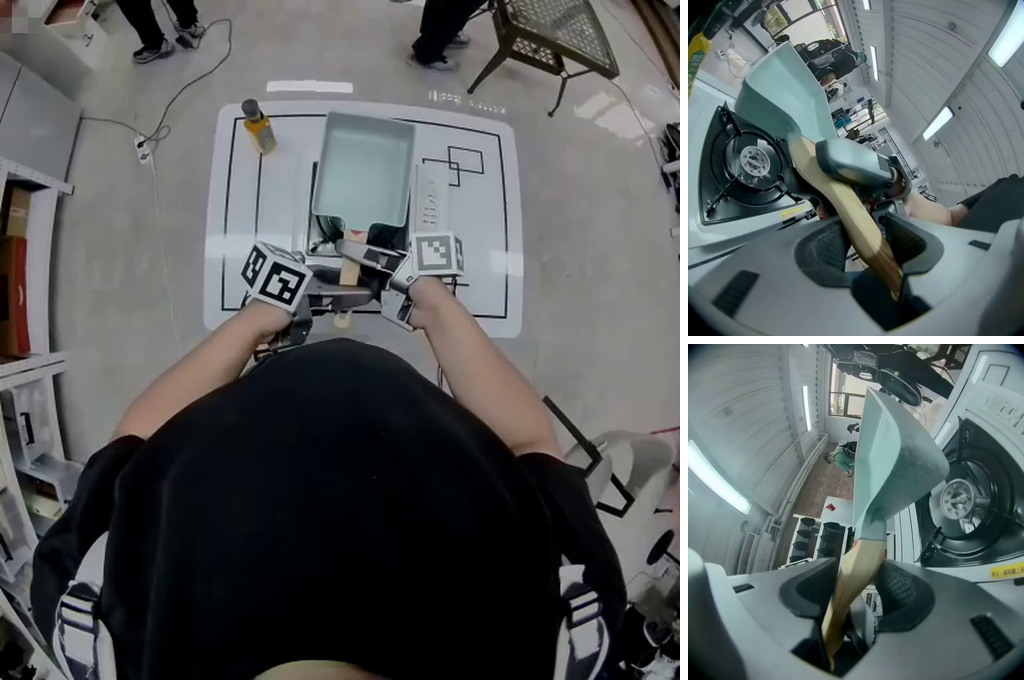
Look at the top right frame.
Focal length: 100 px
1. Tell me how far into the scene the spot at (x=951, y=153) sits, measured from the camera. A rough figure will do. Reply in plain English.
From the viewpoint of this photo, the spot at (x=951, y=153) is 176 cm away.
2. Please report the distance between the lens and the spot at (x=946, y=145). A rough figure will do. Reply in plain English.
The distance from the camera to the spot at (x=946, y=145) is 184 cm.
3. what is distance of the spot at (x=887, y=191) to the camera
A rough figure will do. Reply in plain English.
Measured from the camera, the spot at (x=887, y=191) is 14 cm away.
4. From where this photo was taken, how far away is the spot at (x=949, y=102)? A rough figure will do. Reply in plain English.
Looking through the camera, the spot at (x=949, y=102) is about 110 cm away.
